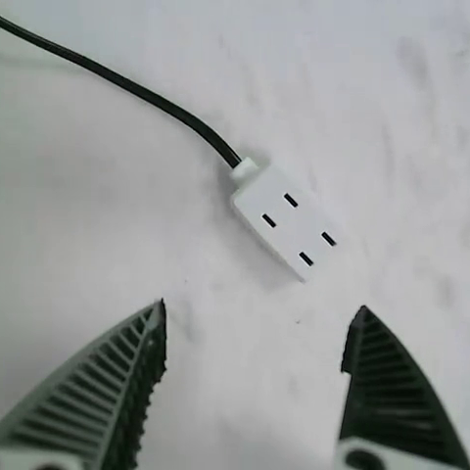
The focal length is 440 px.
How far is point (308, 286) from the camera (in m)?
0.206
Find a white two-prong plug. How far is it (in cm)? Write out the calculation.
Pixel: (289, 222)
Edge pixels: (235, 168), (325, 258)
Span in the image = sqrt((325 - 235)**2 + (258 - 168)**2) = 127 px
Physical span ~ 5.5 cm
Depth = focal length * physical span / span in the image = 440 * 5.5 / 127 = 19.1 cm
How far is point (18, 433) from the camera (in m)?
0.081
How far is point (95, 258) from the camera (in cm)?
22.1
